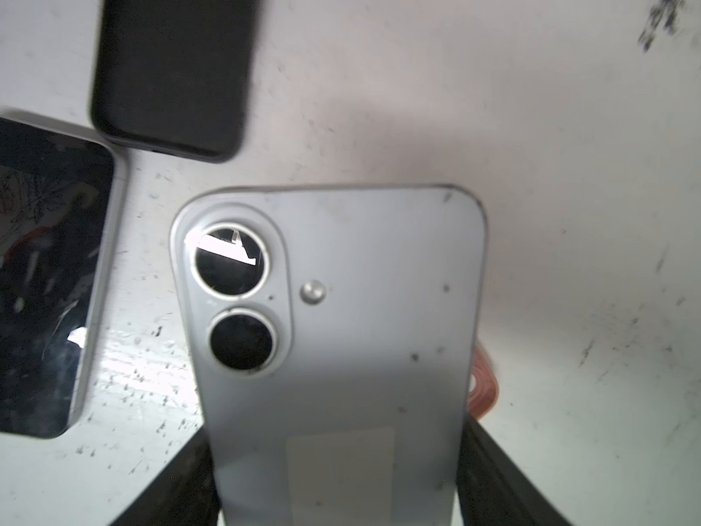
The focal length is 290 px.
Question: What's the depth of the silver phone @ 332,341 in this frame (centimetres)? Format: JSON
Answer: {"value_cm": 6.6}

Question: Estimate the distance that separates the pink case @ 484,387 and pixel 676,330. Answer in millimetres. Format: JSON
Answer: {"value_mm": 156}

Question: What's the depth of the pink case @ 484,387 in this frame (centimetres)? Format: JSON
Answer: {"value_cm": 19.4}

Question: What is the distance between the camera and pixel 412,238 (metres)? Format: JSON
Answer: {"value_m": 0.063}

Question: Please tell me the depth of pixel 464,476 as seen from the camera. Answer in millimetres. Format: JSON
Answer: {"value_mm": 85}

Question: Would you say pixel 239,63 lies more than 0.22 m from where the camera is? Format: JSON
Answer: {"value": false}

